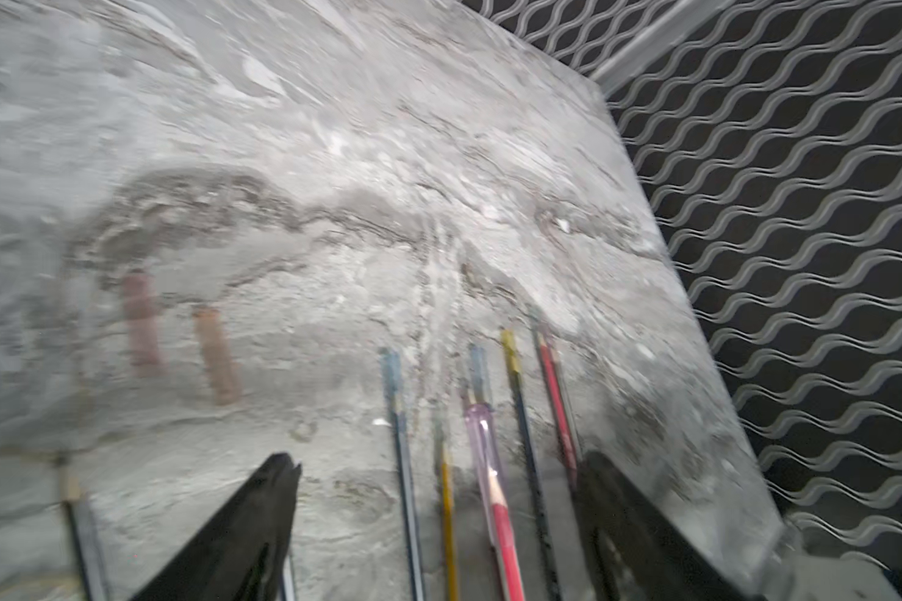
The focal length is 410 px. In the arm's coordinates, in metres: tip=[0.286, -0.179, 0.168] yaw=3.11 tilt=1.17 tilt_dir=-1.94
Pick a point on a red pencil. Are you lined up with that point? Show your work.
Red pencil: at (504, 534)
Where the gripper would land, going straight down: (244, 507)
Gap right in the image ≈ 0.167 m
Gap up in the image ≈ -0.010 m
Image right, in the arm's axes = (cos(yaw), sin(yaw)) = (cos(3.11), sin(3.11)) = (-1.000, 0.032)
Image up, in the arm's axes = (-sin(yaw), cos(yaw)) = (-0.032, -1.000)
Move = gap right × image right + gap up × image up = 0.167 × (-1.000, 0.032) + (-0.010) × (-0.032, -1.000) = (-0.167, 0.015) m
Goal = tip + move = (0.286, -0.179) + (-0.167, 0.015) = (0.119, -0.164) m
Length of the move = √((-0.167)² + 0.015²) = 0.168 m
Lined up (within 0.02 m)? 0.168 ≥ 0.02, so no
